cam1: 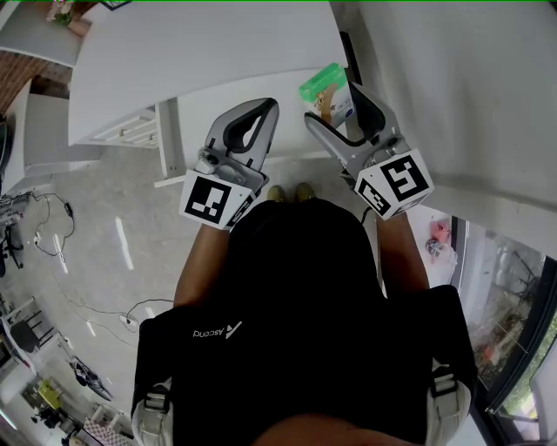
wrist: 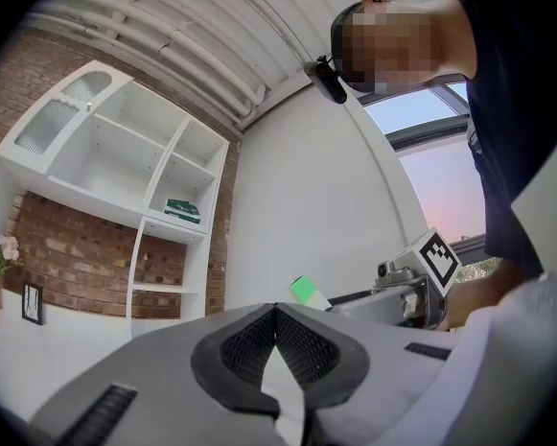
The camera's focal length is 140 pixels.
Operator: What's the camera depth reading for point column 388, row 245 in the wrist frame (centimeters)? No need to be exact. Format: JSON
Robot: {"value_cm": 50}
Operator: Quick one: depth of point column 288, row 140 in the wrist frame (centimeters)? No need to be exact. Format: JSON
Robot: {"value_cm": 109}
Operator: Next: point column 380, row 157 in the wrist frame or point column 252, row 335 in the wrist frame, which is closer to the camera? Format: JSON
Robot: {"value": "point column 252, row 335 in the wrist frame"}
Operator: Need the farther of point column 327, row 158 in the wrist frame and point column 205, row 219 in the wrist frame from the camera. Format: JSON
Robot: {"value": "point column 327, row 158 in the wrist frame"}
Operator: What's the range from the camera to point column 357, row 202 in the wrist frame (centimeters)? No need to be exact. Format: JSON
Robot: {"value_cm": 64}
